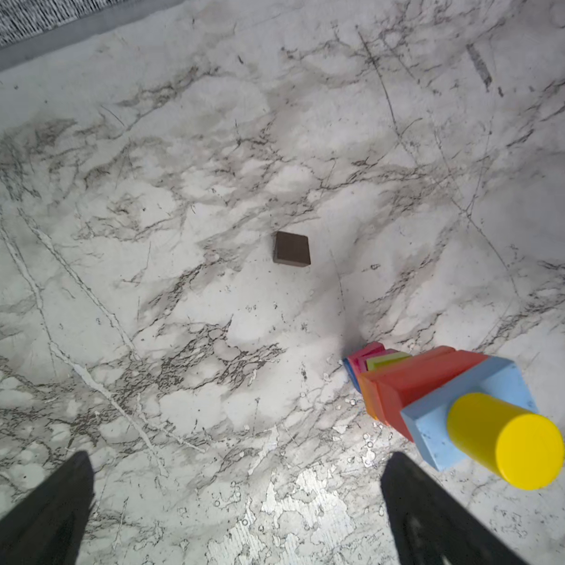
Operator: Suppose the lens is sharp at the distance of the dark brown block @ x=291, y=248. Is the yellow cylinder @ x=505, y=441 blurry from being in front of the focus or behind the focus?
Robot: in front of the focus
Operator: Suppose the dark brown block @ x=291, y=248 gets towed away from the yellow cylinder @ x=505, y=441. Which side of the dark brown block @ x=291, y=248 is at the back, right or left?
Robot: right
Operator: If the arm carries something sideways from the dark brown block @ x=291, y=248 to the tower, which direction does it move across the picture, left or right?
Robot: right
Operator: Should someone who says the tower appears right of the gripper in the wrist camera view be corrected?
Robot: no
